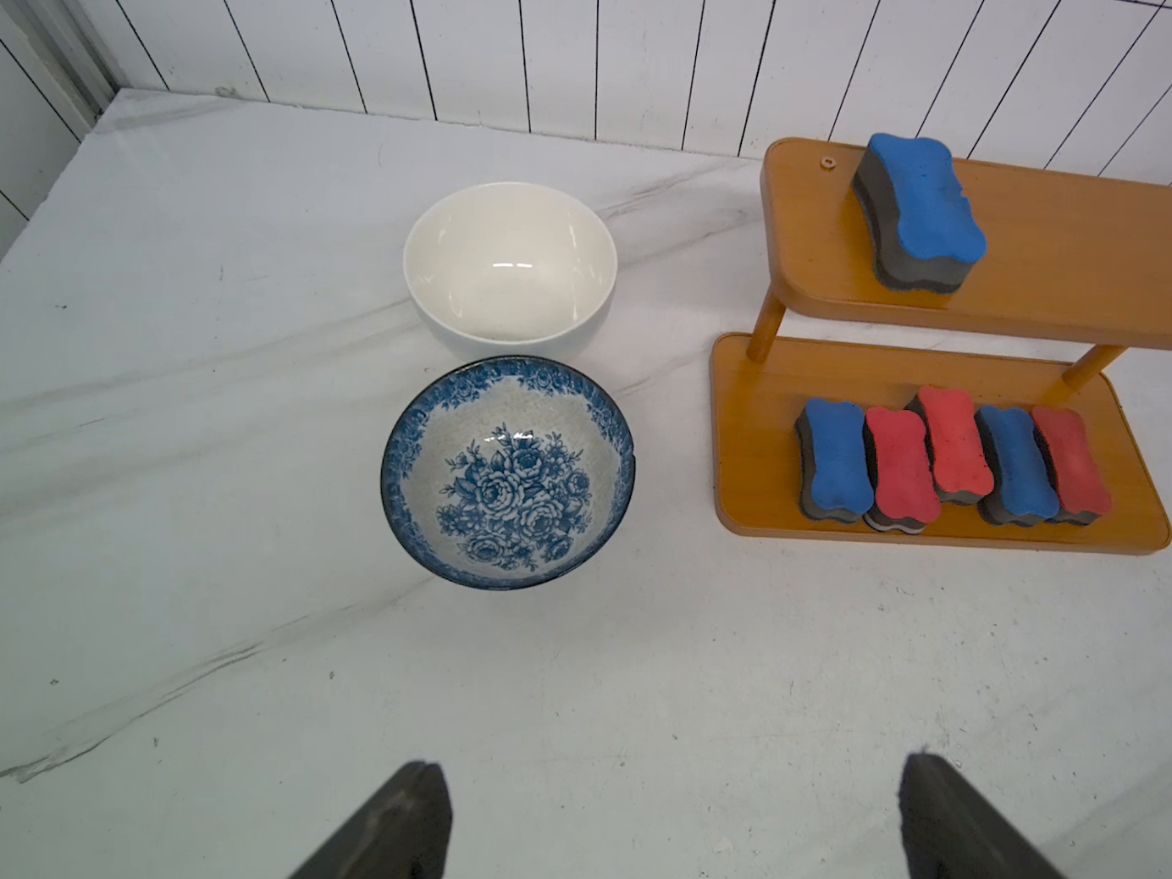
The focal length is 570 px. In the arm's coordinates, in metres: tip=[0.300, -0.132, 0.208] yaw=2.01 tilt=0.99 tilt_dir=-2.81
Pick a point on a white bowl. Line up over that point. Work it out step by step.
White bowl: at (508, 262)
Spot straight below the gripper: (590, 792)
Error right in the picture ≈ -0.070 m
Error up in the picture ≈ 0.281 m
Picture right, in the arm's axes = (cos(yaw), sin(yaw)) = (cos(2.01), sin(2.01)) = (-0.425, 0.905)
Picture up, in the arm's axes = (-sin(yaw), cos(yaw)) = (-0.905, -0.425)
Move = error right × picture right + error up × picture up = -0.070 × (-0.425, 0.905) + 0.281 × (-0.905, -0.425) = (-0.225, -0.183) m
New position = tip + move = (0.300, -0.132) + (-0.225, -0.183) = (0.075, -0.315) m
Distance to move = √((-0.225)² + (-0.183)²) = 0.290 m
Lined up to begin with (within 0.02 m)? 0.290 ≥ 0.02, so no
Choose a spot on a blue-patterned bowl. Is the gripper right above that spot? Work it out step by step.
Blue-patterned bowl: at (508, 469)
Spot straight below the gripper: (590, 792)
Error right in the picture ≈ -0.054 m
Error up in the picture ≈ 0.148 m
Picture right, in the arm's axes = (cos(yaw), sin(yaw)) = (cos(2.01), sin(2.01)) = (-0.425, 0.905)
Picture up, in the arm's axes = (-sin(yaw), cos(yaw)) = (-0.905, -0.425)
Move = error right × picture right + error up × picture up = -0.054 × (-0.425, 0.905) + 0.148 × (-0.905, -0.425) = (-0.111, -0.112) m
New position = tip + move = (0.300, -0.132) + (-0.111, -0.112) = (0.189, -0.244) m
Distance to move = √((-0.111)² + (-0.112)²) = 0.158 m
Lined up (within 0.02 m)? 0.158 ≥ 0.02, so no
